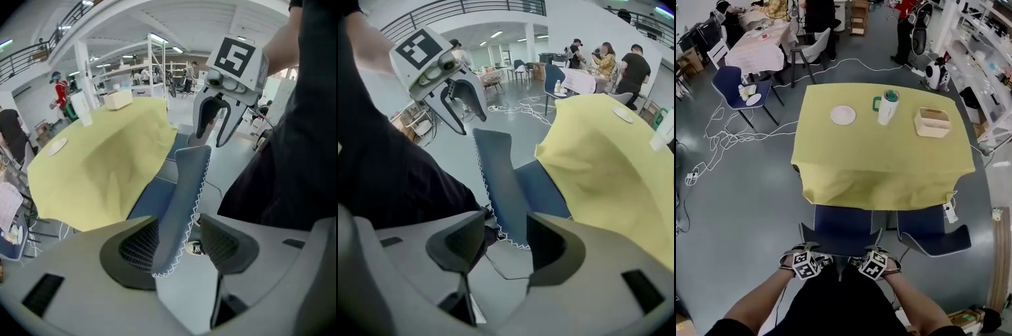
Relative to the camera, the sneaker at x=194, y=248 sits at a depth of 0.666 metres.
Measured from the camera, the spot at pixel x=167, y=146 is 0.835 metres away.
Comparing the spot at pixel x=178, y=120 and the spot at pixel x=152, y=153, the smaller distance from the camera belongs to the spot at pixel x=152, y=153.
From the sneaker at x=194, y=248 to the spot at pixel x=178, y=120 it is 2.817 metres.
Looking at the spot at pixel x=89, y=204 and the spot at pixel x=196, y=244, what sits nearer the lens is the spot at pixel x=89, y=204.
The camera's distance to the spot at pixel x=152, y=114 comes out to 0.710 metres.
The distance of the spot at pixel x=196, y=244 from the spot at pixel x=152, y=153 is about 0.838 metres.
